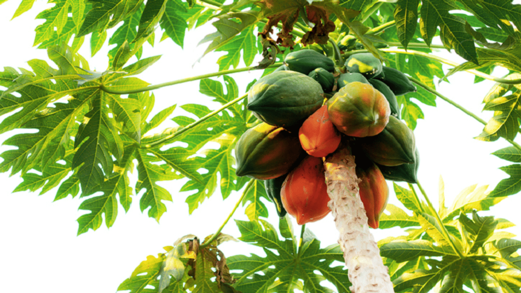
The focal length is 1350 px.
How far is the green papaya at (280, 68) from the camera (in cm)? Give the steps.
Edges: (273, 71), (289, 69)
True span ≈ 3.3 cm
Span in the image = √((289 - 273)² + (71 - 69)²) = 16 px
Depth = focal length × true span / span in the image = 1350 × 3.3 / 16 = 278.4 cm
